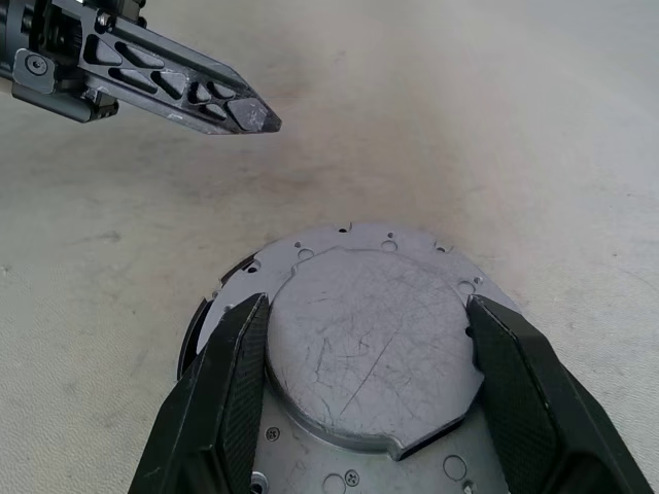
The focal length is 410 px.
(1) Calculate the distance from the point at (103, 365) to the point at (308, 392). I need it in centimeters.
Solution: Roughly 7 cm.
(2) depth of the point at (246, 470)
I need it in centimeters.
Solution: Maybe 8 cm.
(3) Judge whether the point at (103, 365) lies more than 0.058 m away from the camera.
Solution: Yes
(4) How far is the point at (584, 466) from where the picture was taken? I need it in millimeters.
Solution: 61 mm or so.
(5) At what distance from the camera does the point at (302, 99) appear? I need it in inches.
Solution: Somewhere near 9 in.
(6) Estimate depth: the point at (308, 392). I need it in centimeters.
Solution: Roughly 9 cm.
